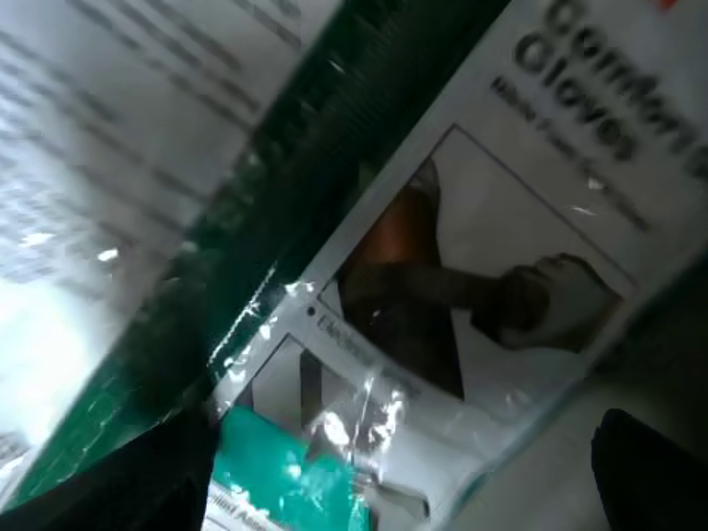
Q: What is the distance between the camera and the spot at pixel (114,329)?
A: 0.096 m, roughly.
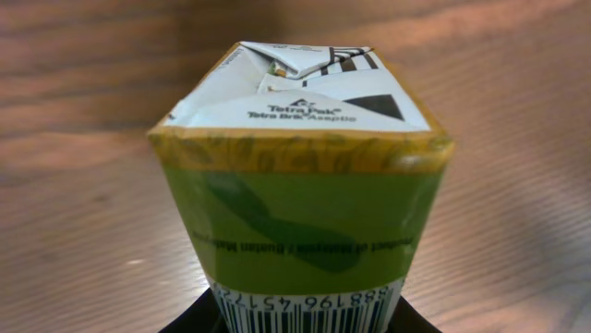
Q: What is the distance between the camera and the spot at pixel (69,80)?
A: 0.132 m, roughly.
